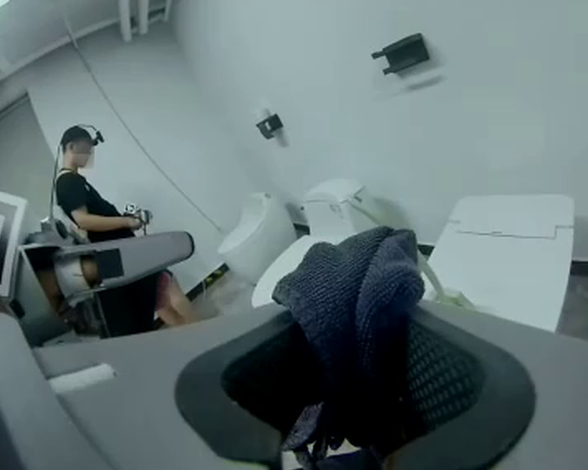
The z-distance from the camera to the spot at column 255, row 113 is 63.6in.
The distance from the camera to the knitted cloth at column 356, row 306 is 3.7in.
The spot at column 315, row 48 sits 37.4in from the camera.
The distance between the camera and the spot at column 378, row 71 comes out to 31.6in.
